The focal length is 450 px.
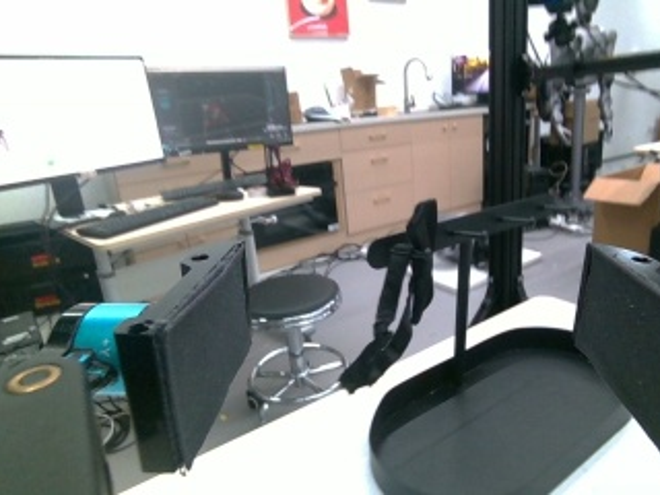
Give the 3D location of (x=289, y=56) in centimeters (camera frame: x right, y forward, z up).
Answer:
(-26.6, 306.2, 129.3)

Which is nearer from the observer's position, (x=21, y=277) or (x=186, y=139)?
(x=186, y=139)

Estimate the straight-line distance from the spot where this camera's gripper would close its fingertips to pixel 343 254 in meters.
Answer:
2.84

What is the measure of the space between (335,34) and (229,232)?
1823mm

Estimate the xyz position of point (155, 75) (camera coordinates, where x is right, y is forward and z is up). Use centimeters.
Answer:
(-62.3, 166.8, 62.1)

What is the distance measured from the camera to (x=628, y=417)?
0.38m

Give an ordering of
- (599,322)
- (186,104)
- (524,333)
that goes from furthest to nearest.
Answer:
(186,104) → (524,333) → (599,322)

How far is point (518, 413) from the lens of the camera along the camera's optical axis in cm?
42.2

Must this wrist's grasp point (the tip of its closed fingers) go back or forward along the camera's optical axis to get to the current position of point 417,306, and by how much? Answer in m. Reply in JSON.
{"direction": "forward", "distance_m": 0.250}

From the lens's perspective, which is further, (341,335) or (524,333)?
(341,335)

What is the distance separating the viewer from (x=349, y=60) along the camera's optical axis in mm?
3266

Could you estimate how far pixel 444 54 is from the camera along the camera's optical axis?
3628 mm

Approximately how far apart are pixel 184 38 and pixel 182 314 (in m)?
3.08

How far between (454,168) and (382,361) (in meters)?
3.21

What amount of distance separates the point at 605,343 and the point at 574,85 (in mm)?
3735

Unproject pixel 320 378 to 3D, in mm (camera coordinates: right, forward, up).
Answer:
(-30, 1640, -477)

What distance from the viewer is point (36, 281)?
236.3cm

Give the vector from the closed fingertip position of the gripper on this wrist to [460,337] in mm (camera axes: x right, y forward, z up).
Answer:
(115, 338, -85)

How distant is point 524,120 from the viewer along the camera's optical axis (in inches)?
50.81

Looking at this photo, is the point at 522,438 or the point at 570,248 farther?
the point at 570,248

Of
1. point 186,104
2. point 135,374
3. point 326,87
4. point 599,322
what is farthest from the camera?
point 326,87

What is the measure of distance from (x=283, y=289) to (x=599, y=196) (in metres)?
1.51

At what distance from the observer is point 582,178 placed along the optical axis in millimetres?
3511

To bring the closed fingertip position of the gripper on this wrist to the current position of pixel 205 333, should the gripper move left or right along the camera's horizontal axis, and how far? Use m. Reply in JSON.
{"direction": "left", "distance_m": 0.041}

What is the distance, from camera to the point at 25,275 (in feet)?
7.67

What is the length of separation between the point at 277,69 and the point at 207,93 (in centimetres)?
31.0

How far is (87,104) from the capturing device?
58.17 inches
